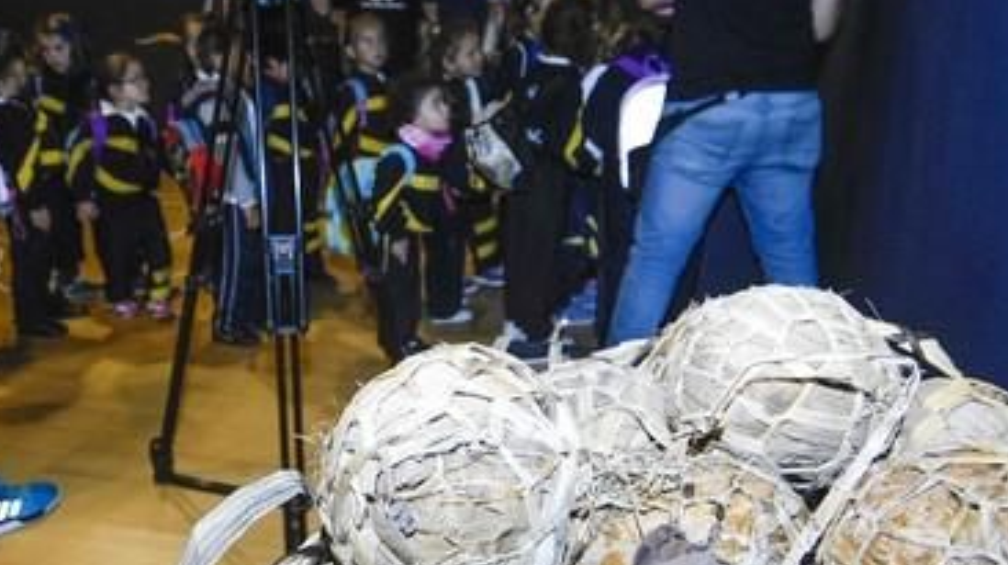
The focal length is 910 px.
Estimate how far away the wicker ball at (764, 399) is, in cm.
83.7
